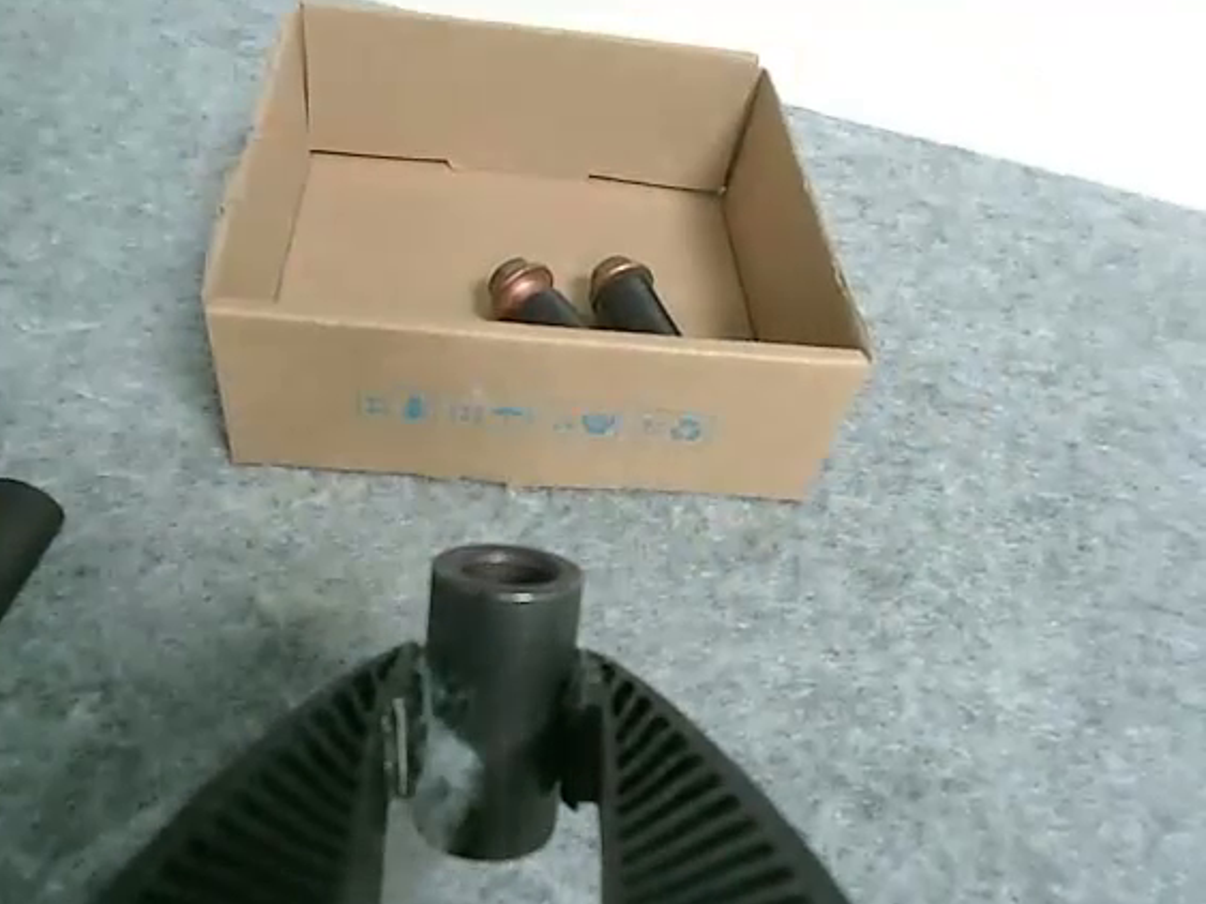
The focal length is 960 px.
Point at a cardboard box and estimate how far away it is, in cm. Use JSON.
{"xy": [521, 416], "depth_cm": 23.0}
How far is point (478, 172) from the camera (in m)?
0.340
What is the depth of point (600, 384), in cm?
22.3
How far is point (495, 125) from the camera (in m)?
0.328
